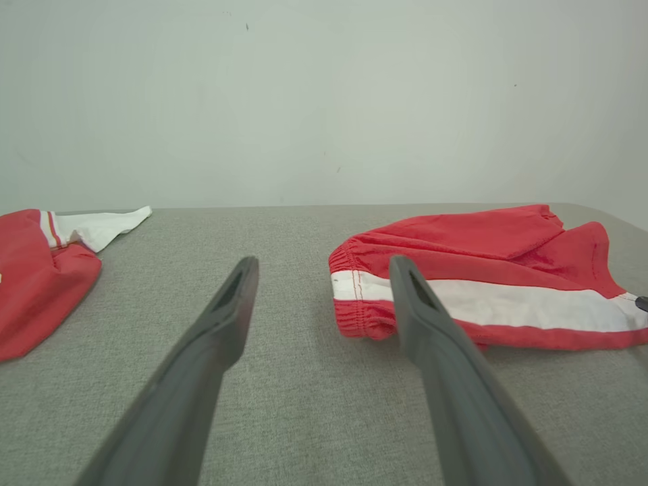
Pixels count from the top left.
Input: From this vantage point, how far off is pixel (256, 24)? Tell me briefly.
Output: Depth: 0.543 m.
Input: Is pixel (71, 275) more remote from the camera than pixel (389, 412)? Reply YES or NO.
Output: YES
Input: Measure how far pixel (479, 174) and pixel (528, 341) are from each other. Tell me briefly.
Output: 0.631 m or so.
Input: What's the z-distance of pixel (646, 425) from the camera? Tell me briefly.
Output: That's 0.204 m.
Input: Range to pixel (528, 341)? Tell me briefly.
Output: Pixel (528, 341) sits about 0.228 m away.
